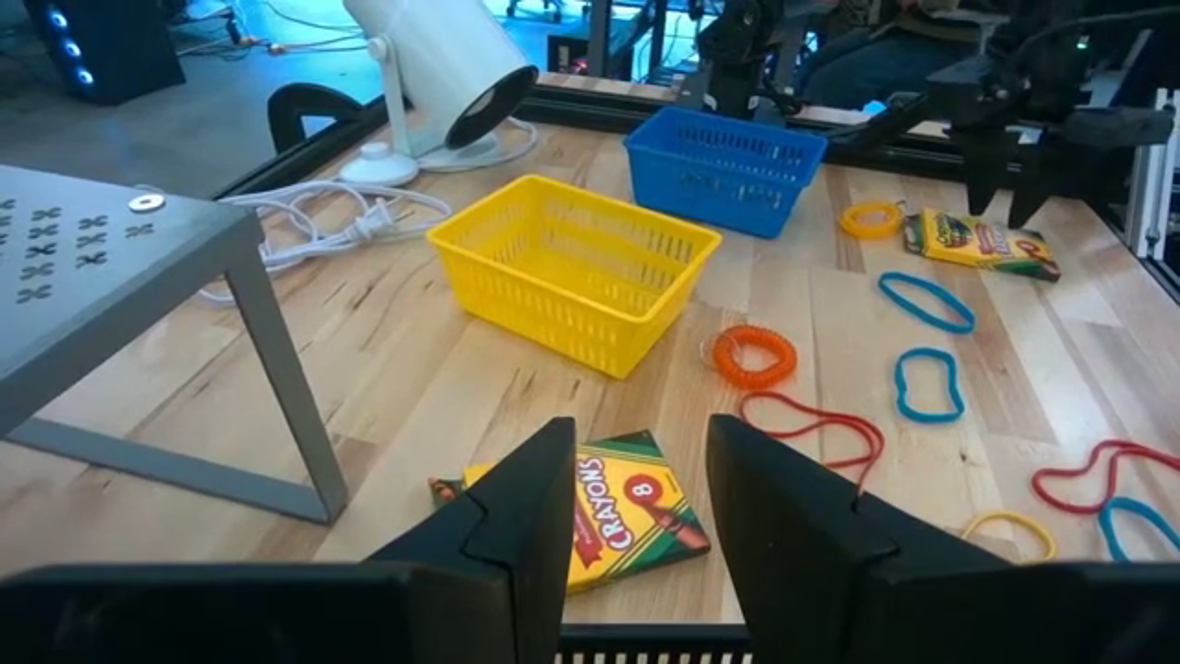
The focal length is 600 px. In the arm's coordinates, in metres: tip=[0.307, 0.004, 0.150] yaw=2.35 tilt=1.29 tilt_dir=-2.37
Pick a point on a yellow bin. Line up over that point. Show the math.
Yellow bin: at (572, 264)
Where the gripper would land: below the picture
Error right in the picture ≈ -0.021 m
Error up in the picture ≈ 0.310 m
Picture right, in the arm's axes = (cos(yaw), sin(yaw)) = (cos(2.35), sin(2.35)) = (-0.703, 0.711)
Picture up, in the arm's axes = (-sin(yaw), cos(yaw)) = (-0.711, -0.703)
Move = error right × picture right + error up × picture up = -0.021 × (-0.703, 0.711) + 0.310 × (-0.711, -0.703) = (-0.206, -0.233) m
Target = tip + move = (0.307, 0.004) + (-0.206, -0.233) = (0.101, -0.229) m
Length of the move = √((-0.206)² + (-0.233)²) = 0.311 m
Lined up to begin with (within 0.02 m)? 0.311 ≥ 0.02, so no
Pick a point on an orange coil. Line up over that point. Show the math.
Orange coil: at (747, 334)
Where the gripper would land: below the picture
Error right in the picture ≈ 0.095 m
Error up in the picture ≈ 0.237 m
Picture right, in the arm's axes = (cos(yaw), sin(yaw)) = (cos(2.35), sin(2.35)) = (-0.703, 0.711)
Picture up, in the arm's axes = (-sin(yaw), cos(yaw)) = (-0.711, -0.703)
Move = error right × picture right + error up × picture up = 0.095 × (-0.703, 0.711) + 0.237 × (-0.711, -0.703) = (-0.235, -0.099) m
Target = tip + move = (0.307, 0.004) + (-0.235, -0.099) = (0.072, -0.095) m
Length of the move = √((-0.235)² + (-0.099)²) = 0.255 m
Lined up to begin with (within 0.02 m)? 0.255 ≥ 0.02, so no
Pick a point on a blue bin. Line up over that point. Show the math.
Blue bin: at (723, 168)
Where the gripper would land: below the picture
Error right in the picture ≈ 0.094 m
Error up in the picture ≈ 0.378 m
Picture right, in the arm's axes = (cos(yaw), sin(yaw)) = (cos(2.35), sin(2.35)) = (-0.703, 0.711)
Picture up, in the arm's axes = (-sin(yaw), cos(yaw)) = (-0.711, -0.703)
Move = error right × picture right + error up × picture up = 0.094 × (-0.703, 0.711) + 0.378 × (-0.711, -0.703) = (-0.335, -0.199) m
Target = tip + move = (0.307, 0.004) + (-0.335, -0.199) = (-0.028, -0.195) m
Length of the move = √((-0.335)² + (-0.199)²) = 0.390 m
Lined up to begin with (within 0.02 m)? 0.390 ≥ 0.02, so no
